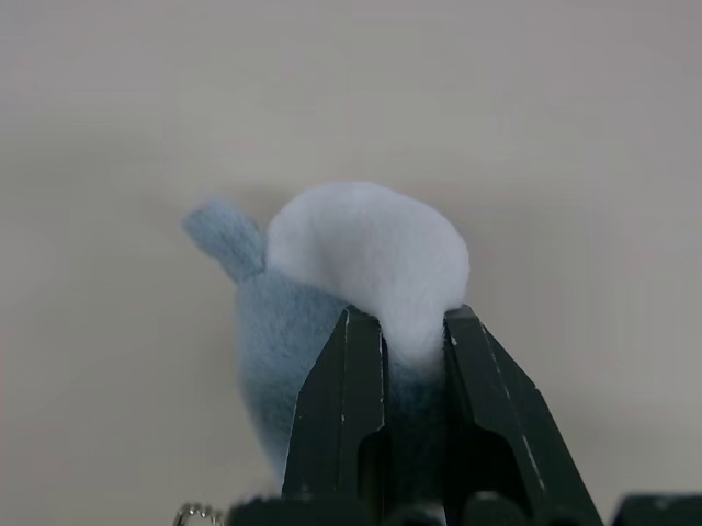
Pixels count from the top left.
Taking the spot at [499, 355] as the reference, the spot at [263, 313] is farther away by 25 millimetres.
From the lens, the spot at [245, 327] is about 98 millimetres away.
The spot at [324, 401] and the spot at [307, 260] sit about 37 millimetres from each other.
The range from the camera to the spot at [324, 401] is 63 millimetres.
The spot at [307, 260] lies at roughly 93 millimetres from the camera.
A string stretched from the spot at [499, 355] to the spot at [263, 313] would measure 50 millimetres.
